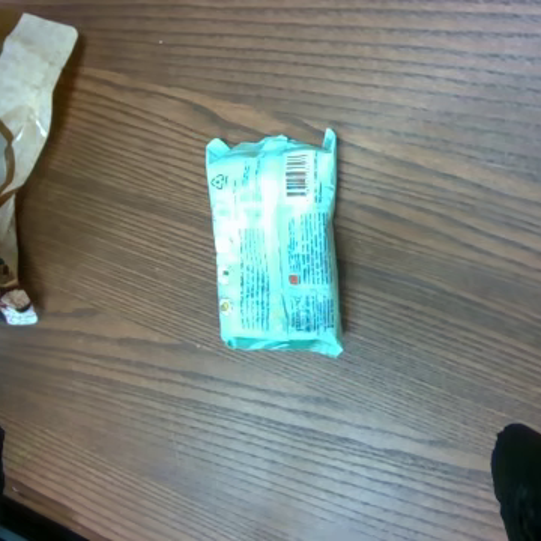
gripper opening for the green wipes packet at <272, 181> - 70 mm
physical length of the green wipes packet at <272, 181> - 125 mm
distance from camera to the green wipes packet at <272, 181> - 273 mm
